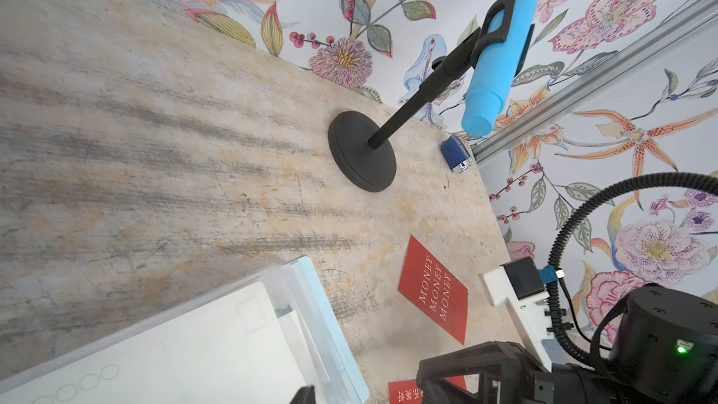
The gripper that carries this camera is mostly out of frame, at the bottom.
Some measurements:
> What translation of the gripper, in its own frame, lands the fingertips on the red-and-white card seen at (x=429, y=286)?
Right: 83 millimetres; down: 146 millimetres; forward: 271 millimetres
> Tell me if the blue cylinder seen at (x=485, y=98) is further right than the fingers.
Yes
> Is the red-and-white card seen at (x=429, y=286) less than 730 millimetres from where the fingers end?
Yes
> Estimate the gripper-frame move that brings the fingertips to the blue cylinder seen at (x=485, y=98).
Right: 88 millimetres; up: 82 millimetres; forward: 179 millimetres
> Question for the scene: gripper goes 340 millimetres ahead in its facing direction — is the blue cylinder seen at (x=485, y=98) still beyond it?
No
